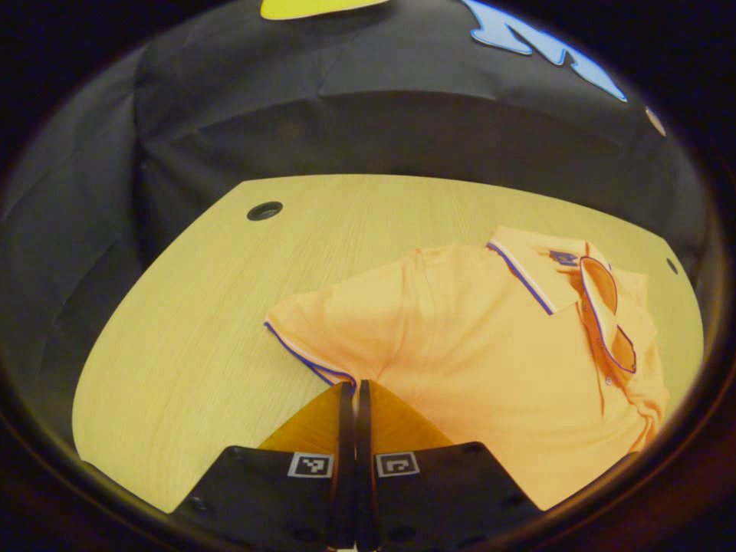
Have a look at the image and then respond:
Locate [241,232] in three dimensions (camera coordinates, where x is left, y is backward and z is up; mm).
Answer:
(167, -289, 66)

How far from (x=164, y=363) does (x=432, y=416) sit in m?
0.23

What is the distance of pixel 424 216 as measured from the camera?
0.29 meters

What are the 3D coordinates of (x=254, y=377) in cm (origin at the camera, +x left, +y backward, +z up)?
(8.3, -15.2, -8.5)

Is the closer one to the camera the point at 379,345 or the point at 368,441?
the point at 368,441

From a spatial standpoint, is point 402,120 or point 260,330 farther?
point 402,120

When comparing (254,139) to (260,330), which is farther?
(254,139)

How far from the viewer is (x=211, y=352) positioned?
166 mm

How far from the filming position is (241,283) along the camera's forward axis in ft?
0.73

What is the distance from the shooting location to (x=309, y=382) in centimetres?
15.2

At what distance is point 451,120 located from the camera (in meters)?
0.32

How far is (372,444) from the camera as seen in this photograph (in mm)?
77

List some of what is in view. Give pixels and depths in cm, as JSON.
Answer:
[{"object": "wall cloth", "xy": [338, 131], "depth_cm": 36.4}, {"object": "shirt", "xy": [476, 353], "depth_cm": 15.6}, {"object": "pale wooden worktop", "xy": [192, 307], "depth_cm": 20.1}]

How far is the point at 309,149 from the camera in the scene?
395 mm

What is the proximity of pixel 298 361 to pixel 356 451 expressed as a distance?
0.338 ft

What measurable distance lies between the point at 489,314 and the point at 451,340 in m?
0.04

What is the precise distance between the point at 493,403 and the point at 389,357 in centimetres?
8.5

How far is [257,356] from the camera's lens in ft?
0.55
